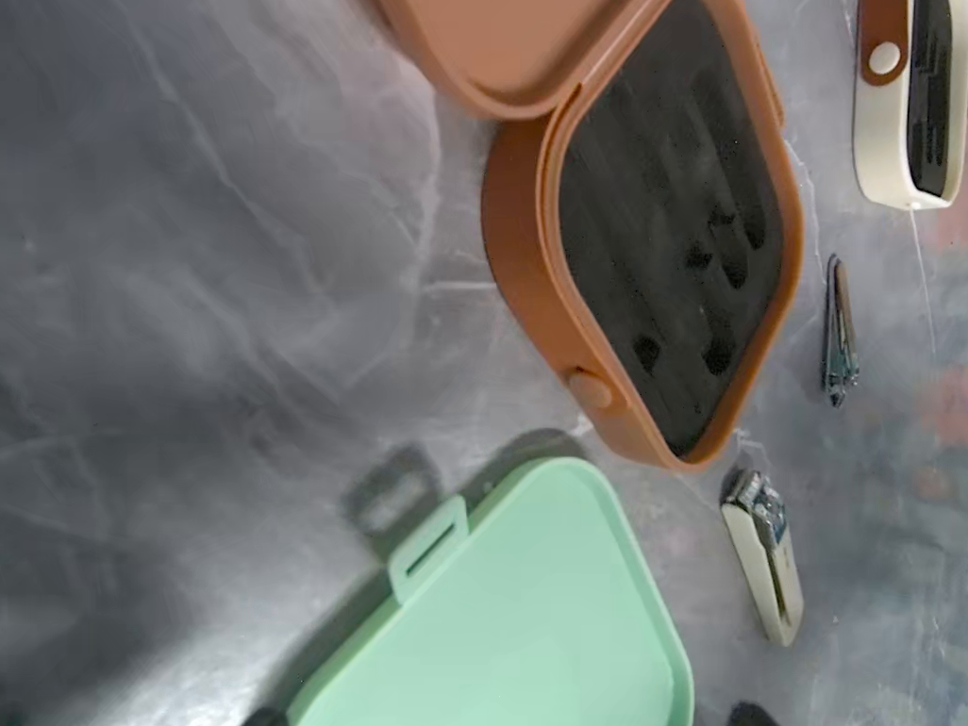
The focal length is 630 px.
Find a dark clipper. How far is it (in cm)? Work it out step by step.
Pixel: (839, 329)
Edges: (839, 258), (839, 406)
Size in pixels = 406 − 258 = 148 px
True size ≈ 6.3 cm
Distance = focal length × true size ÷ size in pixels = 630 × 6.3 ÷ 148 = 26.8 cm
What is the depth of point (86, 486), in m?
0.10
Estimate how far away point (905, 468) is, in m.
0.38
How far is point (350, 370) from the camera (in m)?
0.12
